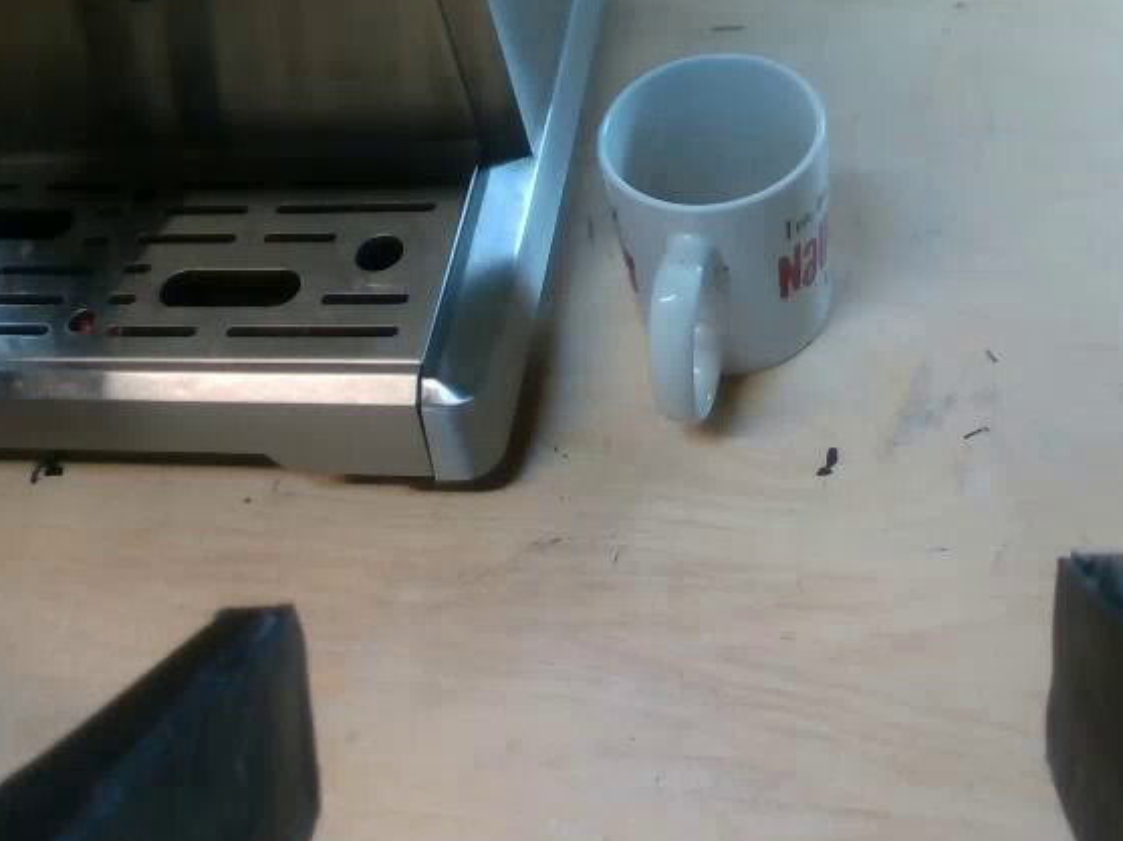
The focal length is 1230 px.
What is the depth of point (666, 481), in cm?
46.5
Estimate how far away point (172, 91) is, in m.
0.497
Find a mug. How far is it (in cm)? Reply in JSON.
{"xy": [718, 236], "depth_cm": 42.4}
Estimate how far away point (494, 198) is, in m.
0.491
